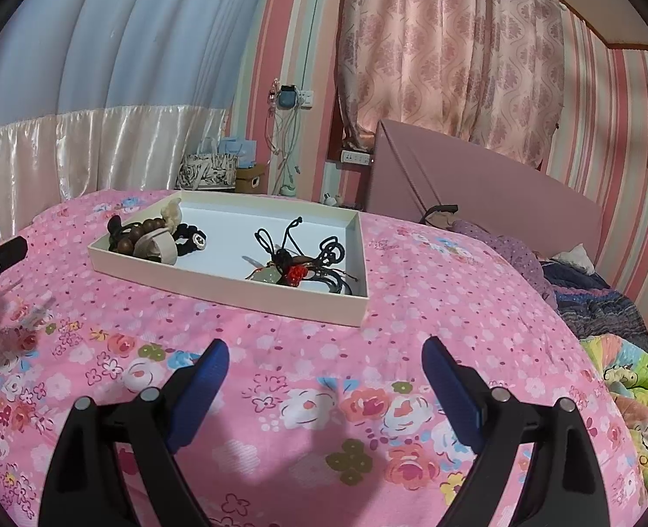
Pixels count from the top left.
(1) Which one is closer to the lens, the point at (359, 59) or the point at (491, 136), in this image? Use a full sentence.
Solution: For the point at (359, 59) versus the point at (491, 136), closer to the camera is the point at (359, 59).
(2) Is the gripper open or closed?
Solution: The gripper is open.
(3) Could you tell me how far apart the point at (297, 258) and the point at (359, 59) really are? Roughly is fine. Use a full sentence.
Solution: The actual distance between the point at (297, 258) and the point at (359, 59) is close to 122 cm.
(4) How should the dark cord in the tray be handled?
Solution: It should be grasped gently and lifted slowly, as its loops are tangled and could snag.
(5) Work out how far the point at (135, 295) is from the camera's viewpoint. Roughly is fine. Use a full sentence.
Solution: Seen from the camera, the point at (135, 295) lies at a depth of 22 cm.
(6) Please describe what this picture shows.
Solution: A black gripper is positioned over a bed with a pink floral cover, on which a shallow white tray holds a group of beaded and banded accessories and a tangle of dark cord, with curtains and striped walls in the background.
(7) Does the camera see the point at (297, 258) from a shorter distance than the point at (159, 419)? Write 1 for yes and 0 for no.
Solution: 0
